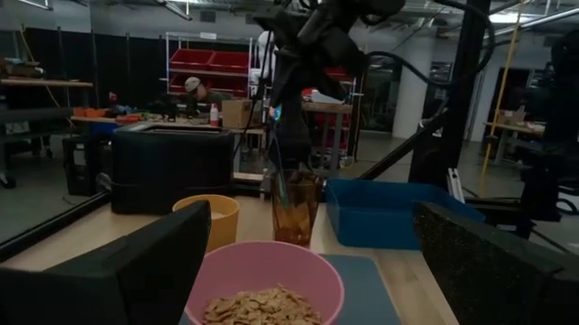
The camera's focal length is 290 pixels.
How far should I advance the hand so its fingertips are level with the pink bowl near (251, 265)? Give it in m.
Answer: 0.184
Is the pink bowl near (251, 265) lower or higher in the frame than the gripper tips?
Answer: Lower.
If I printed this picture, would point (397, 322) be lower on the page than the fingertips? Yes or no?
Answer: Yes.
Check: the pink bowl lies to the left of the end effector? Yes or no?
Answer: Yes.
